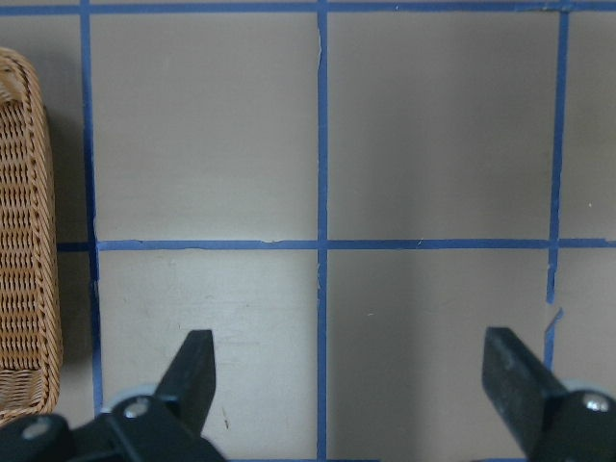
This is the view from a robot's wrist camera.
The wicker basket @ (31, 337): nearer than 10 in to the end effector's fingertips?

nope

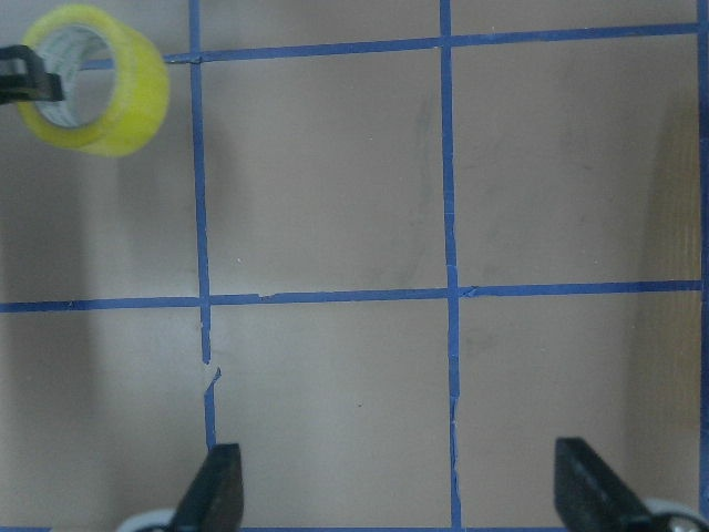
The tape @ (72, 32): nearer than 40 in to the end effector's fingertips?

yep

